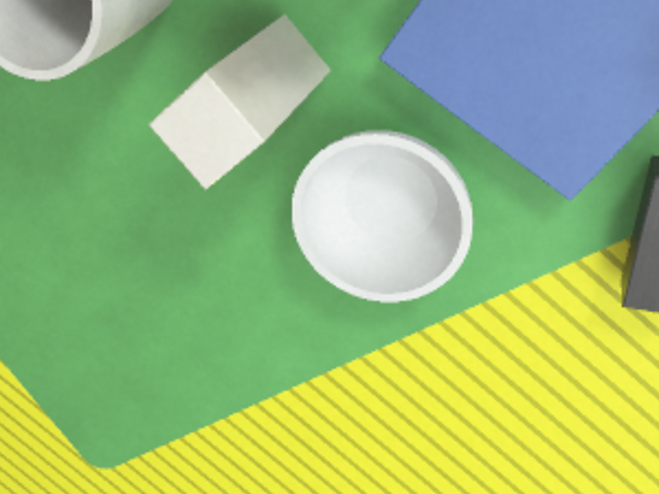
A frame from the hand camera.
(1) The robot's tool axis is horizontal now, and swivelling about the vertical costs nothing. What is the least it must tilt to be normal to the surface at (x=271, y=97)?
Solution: 0 degrees
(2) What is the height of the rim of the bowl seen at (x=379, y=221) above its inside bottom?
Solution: 0.028 m
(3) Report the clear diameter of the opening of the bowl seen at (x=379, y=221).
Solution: 0.081 m
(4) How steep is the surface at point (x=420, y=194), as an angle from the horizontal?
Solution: 0 degrees
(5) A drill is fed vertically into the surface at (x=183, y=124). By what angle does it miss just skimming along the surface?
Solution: 90 degrees
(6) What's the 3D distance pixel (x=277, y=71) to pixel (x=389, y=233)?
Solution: 0.117 m
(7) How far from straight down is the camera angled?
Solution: 30 degrees
